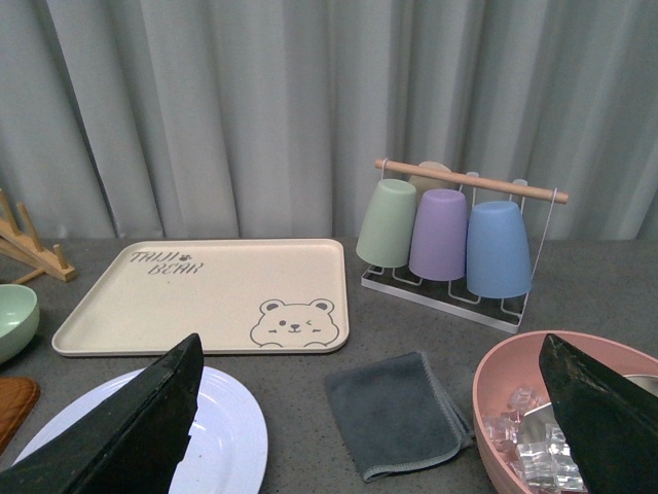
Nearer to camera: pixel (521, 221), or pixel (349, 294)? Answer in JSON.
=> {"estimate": "pixel (521, 221)"}
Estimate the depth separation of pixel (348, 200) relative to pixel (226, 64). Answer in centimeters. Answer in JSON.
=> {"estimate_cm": 12.8}
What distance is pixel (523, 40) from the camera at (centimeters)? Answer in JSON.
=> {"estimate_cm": 61.0}
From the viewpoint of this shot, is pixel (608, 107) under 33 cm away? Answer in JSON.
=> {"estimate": false}
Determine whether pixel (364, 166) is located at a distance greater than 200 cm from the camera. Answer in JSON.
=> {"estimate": false}
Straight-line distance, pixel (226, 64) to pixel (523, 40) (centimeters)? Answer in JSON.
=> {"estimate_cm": 45.3}
